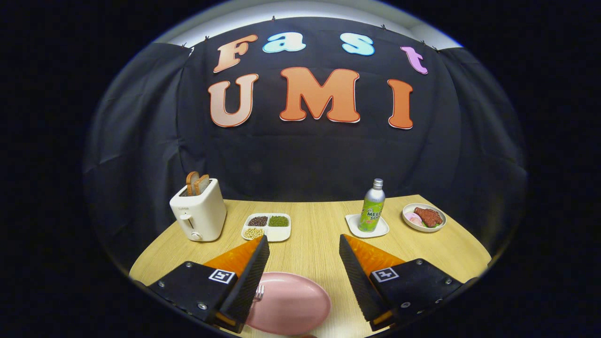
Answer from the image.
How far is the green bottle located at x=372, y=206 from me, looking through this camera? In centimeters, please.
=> 40.9 centimeters
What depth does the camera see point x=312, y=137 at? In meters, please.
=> 0.680 meters
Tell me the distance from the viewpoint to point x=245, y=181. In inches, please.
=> 31.3 inches
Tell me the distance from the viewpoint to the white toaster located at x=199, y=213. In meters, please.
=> 0.339 meters
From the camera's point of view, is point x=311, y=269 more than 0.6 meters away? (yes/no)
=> no
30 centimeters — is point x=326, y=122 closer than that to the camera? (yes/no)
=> no
